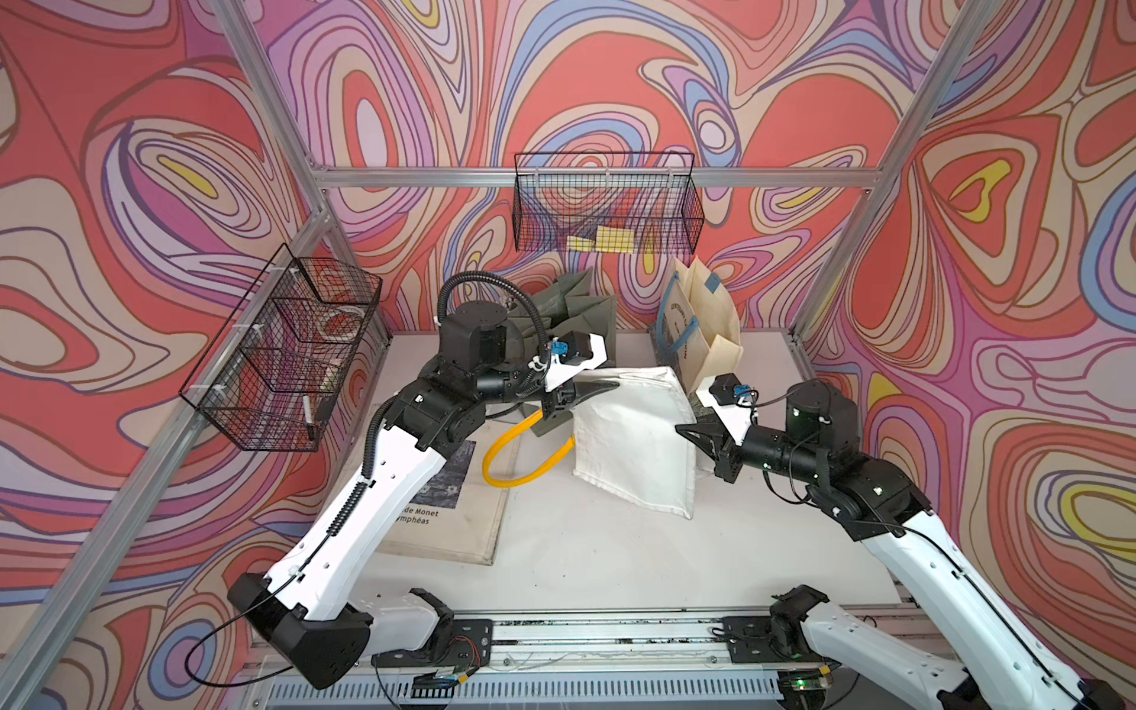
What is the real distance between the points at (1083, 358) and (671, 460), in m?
0.546
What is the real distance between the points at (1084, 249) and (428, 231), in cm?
112.2
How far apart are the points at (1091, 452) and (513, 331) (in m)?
0.754
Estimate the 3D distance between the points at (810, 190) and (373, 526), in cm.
105.8
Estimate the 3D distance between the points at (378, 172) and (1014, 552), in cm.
130.5
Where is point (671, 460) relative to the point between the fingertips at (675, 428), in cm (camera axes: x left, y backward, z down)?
0.0, -3.0, 5.4
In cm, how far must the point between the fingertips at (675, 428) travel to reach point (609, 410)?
11.2
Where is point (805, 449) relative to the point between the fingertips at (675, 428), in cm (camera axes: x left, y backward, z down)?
-11.4, 15.1, 0.6
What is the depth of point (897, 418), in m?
0.895
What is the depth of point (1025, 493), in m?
0.638
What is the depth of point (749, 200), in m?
0.990
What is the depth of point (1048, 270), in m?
0.607
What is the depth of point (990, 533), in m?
0.696
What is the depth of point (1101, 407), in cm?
54.7
